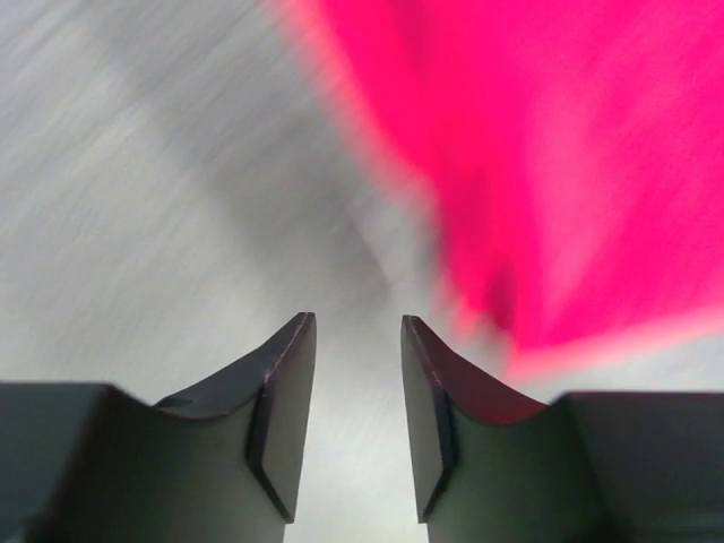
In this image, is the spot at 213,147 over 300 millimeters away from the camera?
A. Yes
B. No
B
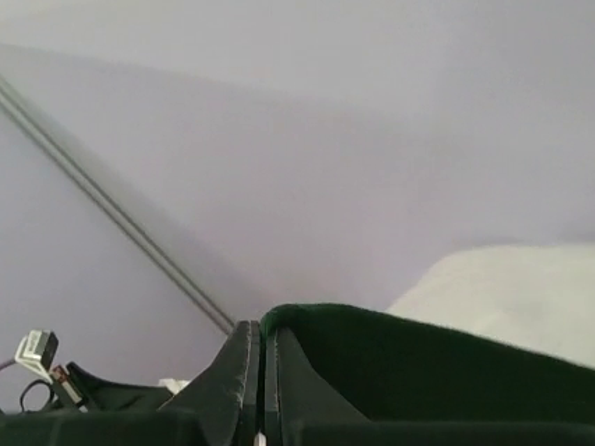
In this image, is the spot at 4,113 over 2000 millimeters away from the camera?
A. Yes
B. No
B
